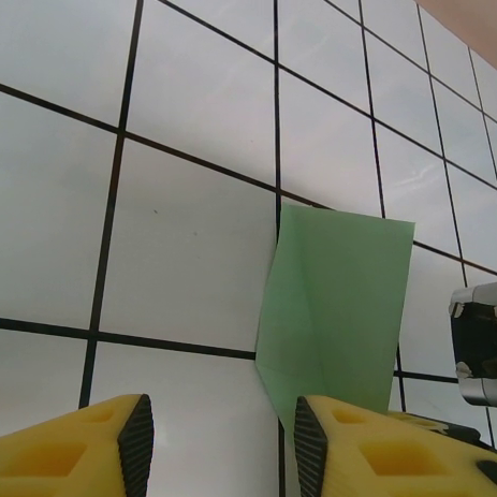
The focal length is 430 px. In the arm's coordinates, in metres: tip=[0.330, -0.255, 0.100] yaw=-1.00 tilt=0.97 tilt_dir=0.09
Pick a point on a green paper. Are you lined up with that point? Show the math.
Green paper: at (335, 290)
Spot straight below the gripper: (90, 415)
Error right in the picture: about 0.125 m
Error up in the picture: about 0.066 m
Picture right, in the arm's axes = (cos(yaw), sin(yaw)) = (cos(-1.00), sin(-1.00)) = (0.540, -0.841)
Picture up, in the arm's axes = (-sin(yaw), cos(yaw)) = (0.841, 0.540)
Move = error right * picture right + error up * picture up = 0.125 * (0.540, -0.841) + 0.066 * (0.841, 0.540) = (0.123, -0.069) m
New position = tip + move = (0.330, -0.255) + (0.123, -0.069) = (0.453, -0.324) m
Distance to move = sqrt(0.123^2 + (-0.069)^2) = 0.141 m
Lined up (within 0.02 m)? 0.141 >= 0.02, so no
